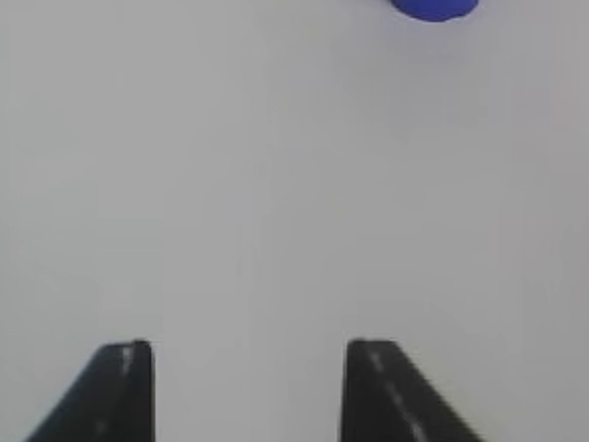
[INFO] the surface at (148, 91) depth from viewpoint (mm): 482
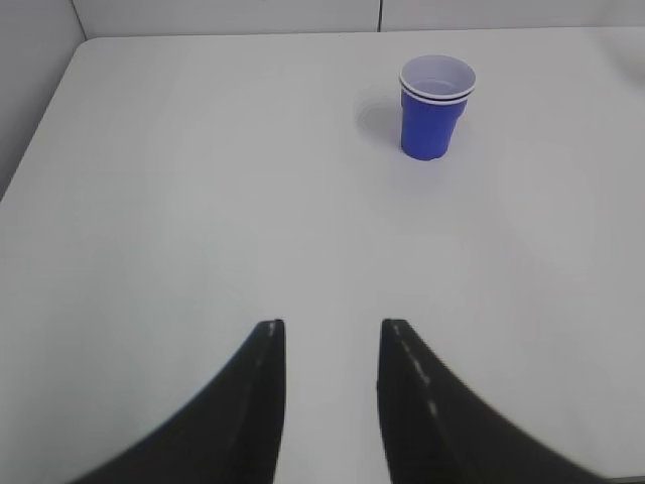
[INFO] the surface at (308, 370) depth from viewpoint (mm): 371
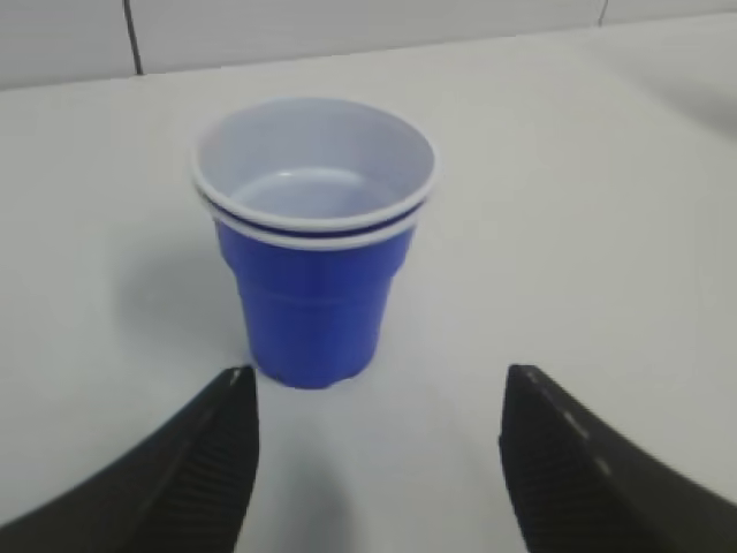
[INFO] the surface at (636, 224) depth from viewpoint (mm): 306
